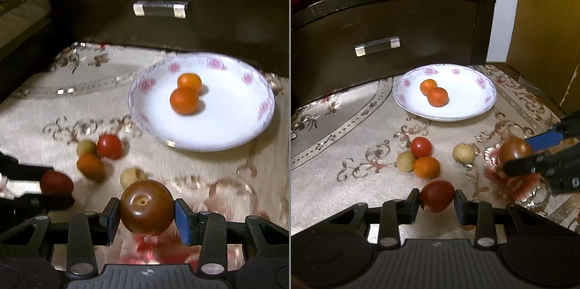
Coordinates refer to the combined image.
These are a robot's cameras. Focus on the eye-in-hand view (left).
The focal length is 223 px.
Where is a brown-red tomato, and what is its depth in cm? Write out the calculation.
Pixel: (145, 207)
Endpoints: (147, 179), (147, 236)
Size in the image = 236 - 179 = 57 px
Physical size ≈ 3.5 cm
Depth = focal length · physical size / size in the image = 223 · 3.5 / 57 = 13.7 cm
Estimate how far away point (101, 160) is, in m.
0.255
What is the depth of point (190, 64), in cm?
31.1
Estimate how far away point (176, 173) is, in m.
0.231
